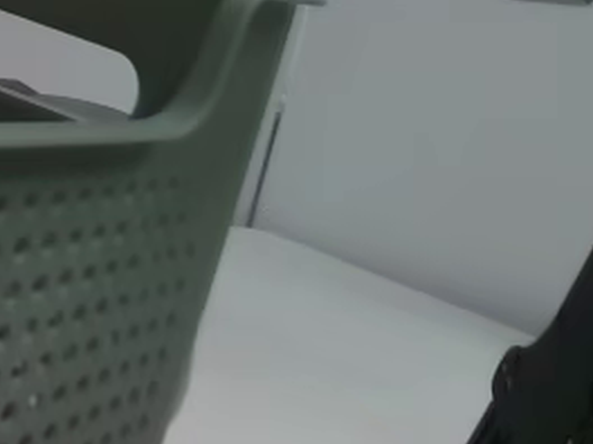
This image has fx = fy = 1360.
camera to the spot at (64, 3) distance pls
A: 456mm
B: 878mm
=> A: 456mm
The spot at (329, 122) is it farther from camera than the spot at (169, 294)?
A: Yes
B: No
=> A: Yes
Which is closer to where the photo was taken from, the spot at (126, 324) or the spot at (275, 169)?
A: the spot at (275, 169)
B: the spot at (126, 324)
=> B: the spot at (126, 324)
